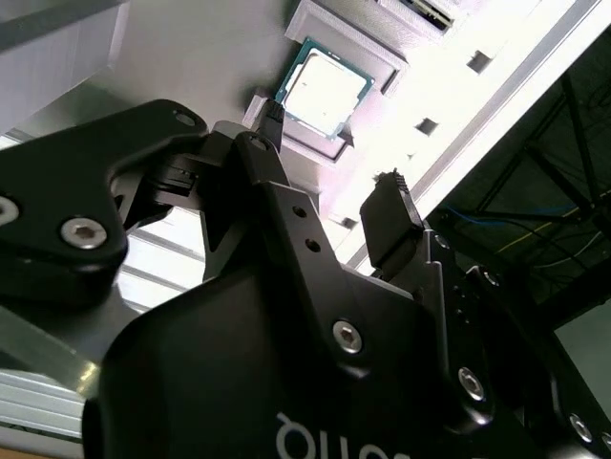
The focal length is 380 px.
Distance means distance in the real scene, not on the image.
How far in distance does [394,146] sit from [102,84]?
6.32 inches

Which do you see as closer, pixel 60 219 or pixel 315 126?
pixel 60 219

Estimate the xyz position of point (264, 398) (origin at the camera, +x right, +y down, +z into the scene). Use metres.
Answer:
(-0.006, 0.027, 0.061)

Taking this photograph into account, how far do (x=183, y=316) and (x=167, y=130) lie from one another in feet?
0.177

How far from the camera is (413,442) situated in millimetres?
67

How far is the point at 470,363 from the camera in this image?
0.080 meters

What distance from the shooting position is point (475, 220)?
3.917ft

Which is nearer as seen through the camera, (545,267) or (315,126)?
(315,126)

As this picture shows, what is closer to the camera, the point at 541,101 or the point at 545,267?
the point at 541,101

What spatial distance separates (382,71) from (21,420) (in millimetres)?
553

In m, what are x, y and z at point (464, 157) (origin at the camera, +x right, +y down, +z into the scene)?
(0.095, -0.042, 0.223)

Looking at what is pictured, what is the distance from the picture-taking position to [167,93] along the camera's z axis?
194 mm

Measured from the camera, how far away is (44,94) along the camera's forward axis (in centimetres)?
13.2

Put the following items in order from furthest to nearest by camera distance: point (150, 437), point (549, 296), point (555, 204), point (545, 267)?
1. point (549, 296)
2. point (545, 267)
3. point (555, 204)
4. point (150, 437)

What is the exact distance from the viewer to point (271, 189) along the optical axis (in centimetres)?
9.5

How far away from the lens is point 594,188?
0.848 meters

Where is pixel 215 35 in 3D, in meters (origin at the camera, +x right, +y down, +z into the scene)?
(-0.042, -0.090, 0.177)

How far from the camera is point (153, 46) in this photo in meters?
0.180

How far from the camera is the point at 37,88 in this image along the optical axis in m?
0.126

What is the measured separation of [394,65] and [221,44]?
8.2cm

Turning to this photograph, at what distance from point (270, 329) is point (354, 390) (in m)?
0.019

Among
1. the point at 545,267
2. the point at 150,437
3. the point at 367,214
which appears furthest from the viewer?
the point at 545,267

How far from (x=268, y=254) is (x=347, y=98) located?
0.399 ft
